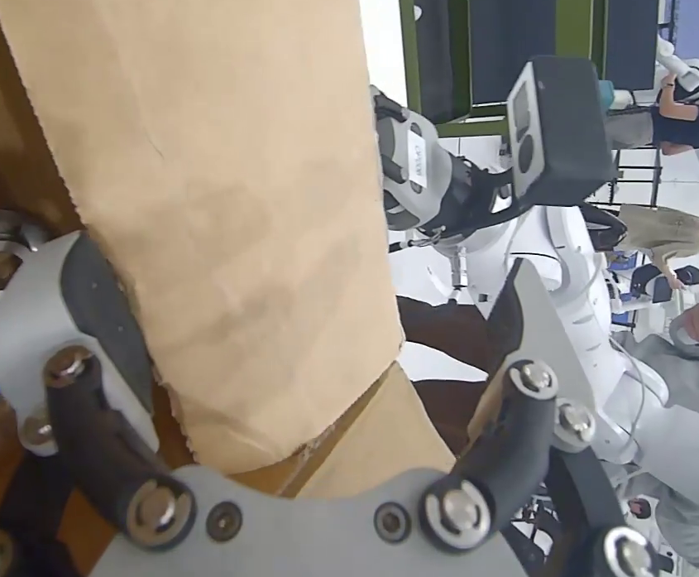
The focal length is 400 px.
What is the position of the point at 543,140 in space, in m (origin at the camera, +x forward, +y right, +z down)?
(0.173, 0.086, -0.065)

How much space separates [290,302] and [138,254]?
0.191 ft

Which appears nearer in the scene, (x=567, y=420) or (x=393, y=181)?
(x=567, y=420)

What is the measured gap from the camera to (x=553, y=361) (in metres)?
0.09

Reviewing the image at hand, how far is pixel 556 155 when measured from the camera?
6.76 inches

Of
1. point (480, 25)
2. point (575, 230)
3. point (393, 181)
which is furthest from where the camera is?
point (480, 25)

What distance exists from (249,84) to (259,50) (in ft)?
0.04

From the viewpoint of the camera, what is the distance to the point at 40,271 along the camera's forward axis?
0.260 feet

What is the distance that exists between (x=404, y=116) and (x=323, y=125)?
12.4 cm

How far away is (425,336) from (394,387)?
1021 millimetres

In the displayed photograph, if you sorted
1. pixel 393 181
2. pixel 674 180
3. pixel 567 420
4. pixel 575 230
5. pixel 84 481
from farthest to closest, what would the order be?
pixel 674 180 > pixel 575 230 > pixel 393 181 > pixel 567 420 > pixel 84 481

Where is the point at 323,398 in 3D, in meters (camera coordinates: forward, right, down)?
(0.174, -0.011, 0.047)

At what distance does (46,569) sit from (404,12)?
0.95 metres

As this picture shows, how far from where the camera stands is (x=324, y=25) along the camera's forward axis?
0.408 feet

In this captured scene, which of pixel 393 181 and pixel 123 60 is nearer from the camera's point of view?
pixel 123 60

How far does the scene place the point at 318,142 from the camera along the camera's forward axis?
138mm

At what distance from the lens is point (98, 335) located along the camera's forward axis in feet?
0.26

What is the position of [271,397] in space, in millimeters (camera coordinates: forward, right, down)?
(157, -30, 42)

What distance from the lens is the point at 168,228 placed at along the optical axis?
0.11m

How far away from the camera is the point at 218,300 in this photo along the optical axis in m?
0.13

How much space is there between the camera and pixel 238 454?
6.20 inches

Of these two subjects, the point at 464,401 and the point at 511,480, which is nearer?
the point at 511,480

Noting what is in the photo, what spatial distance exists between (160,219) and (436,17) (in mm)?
1113
